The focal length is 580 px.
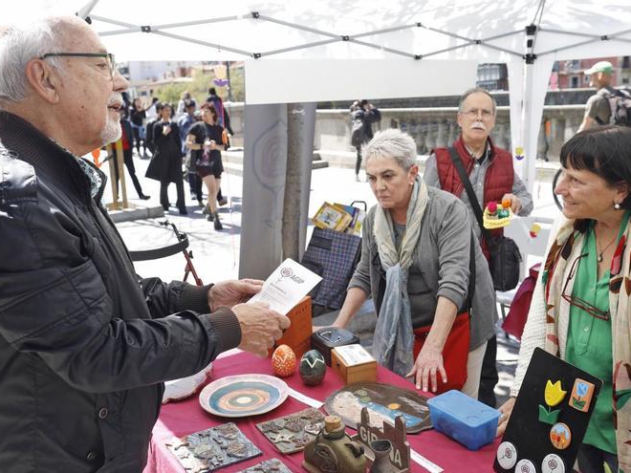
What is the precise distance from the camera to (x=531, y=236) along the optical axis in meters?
4.73

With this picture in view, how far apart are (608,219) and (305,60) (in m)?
2.45

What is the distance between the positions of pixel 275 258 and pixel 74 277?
391cm

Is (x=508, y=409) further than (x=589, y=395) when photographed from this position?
Yes

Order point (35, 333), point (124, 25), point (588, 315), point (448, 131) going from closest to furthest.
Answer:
point (35, 333)
point (588, 315)
point (124, 25)
point (448, 131)

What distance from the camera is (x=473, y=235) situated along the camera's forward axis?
8.79 feet

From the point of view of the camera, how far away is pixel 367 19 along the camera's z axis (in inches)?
190

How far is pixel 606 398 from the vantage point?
5.83ft

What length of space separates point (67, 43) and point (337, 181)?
11698mm

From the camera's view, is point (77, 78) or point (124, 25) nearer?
point (77, 78)

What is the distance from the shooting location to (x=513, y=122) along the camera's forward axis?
545 cm

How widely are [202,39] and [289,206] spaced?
1596 millimetres

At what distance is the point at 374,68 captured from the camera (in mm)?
4211

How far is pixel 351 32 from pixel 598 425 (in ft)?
12.3

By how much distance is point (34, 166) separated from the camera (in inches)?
52.5

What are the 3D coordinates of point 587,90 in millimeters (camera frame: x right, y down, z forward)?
(6919, -3724, 14347)

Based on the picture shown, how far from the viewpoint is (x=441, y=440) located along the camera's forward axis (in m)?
1.79

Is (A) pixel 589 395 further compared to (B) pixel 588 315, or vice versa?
(B) pixel 588 315

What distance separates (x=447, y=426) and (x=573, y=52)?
4466mm

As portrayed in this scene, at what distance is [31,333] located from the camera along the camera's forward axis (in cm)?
116

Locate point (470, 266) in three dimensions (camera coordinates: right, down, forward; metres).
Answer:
(0.71, 0.14, 2.62)

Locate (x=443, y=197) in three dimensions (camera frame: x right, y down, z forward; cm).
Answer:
(59, -18, 263)

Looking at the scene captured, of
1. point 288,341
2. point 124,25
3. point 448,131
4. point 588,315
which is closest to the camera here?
point 588,315
